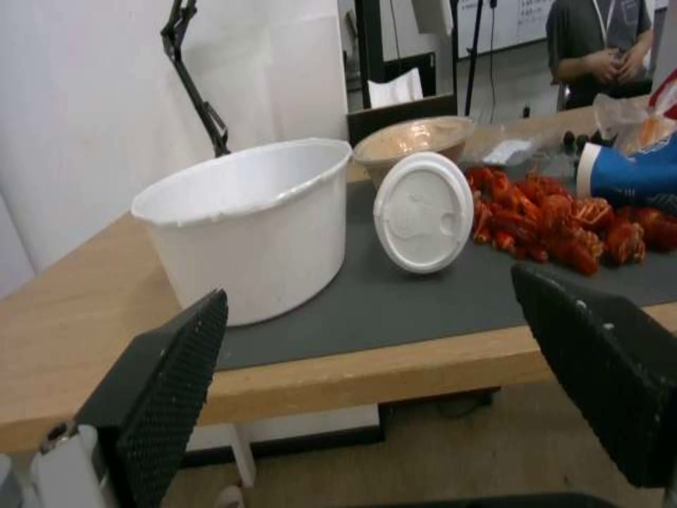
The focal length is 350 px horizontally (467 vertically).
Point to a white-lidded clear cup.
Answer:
(423, 211)

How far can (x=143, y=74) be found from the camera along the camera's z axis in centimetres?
82.4

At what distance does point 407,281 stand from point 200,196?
0.994 feet

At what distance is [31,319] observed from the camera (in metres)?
0.438

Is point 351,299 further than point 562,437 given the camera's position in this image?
No

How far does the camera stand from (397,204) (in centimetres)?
32.6

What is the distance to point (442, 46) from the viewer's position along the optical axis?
2.474 meters

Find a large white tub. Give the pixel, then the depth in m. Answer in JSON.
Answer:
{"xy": [249, 222], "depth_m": 0.287}

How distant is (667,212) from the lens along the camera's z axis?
12.70 inches

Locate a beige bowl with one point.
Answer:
(412, 145)

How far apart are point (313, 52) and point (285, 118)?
13.2 centimetres

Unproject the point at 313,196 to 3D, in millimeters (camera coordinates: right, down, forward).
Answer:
(-21, -41, 305)

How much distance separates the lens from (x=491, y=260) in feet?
1.129

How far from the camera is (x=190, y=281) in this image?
31.8 cm

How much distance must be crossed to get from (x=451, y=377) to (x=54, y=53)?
104.6 cm

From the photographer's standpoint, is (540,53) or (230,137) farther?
(540,53)

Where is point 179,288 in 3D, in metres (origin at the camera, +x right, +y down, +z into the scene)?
(-0.154, 0.023, 0.334)

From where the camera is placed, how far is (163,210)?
41.6 centimetres

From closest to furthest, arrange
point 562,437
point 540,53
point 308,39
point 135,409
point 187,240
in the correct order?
point 135,409
point 187,240
point 308,39
point 562,437
point 540,53

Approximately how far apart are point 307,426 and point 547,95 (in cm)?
269.6
